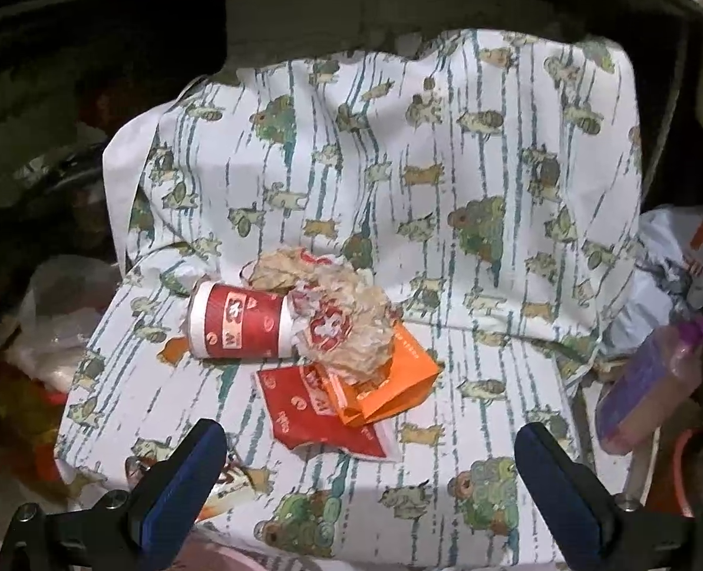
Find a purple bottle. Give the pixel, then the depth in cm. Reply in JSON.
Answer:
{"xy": [653, 388], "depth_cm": 34.3}

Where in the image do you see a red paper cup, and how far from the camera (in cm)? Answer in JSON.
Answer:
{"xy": [243, 329], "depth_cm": 32.8}

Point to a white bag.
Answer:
(682, 276)

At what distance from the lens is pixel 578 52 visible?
260 mm

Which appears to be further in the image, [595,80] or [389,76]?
[389,76]

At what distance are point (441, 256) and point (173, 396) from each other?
33.5cm

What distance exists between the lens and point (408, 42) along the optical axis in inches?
16.24

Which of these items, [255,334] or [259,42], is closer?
[255,334]

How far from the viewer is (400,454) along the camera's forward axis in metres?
0.29

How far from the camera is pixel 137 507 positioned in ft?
0.19

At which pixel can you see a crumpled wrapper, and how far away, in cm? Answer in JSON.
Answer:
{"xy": [346, 329], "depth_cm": 25.8}

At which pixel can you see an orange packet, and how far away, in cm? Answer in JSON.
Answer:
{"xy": [399, 382], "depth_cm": 29.3}

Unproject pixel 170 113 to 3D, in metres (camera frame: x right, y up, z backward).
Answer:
(-0.250, 0.242, -0.414)

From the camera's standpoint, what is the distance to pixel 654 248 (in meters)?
0.39

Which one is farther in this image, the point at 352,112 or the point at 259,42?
the point at 259,42

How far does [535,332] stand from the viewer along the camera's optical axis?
377 mm

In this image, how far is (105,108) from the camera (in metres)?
0.59

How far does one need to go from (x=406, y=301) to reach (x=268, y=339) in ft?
0.56

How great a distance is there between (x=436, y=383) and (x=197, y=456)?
0.992ft

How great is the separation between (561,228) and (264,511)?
0.38 metres

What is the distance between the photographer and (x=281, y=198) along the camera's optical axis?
0.43 metres

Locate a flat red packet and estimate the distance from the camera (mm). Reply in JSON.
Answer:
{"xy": [311, 417], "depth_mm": 259}

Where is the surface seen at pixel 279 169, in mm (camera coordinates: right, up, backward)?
(-88, 142, -420)
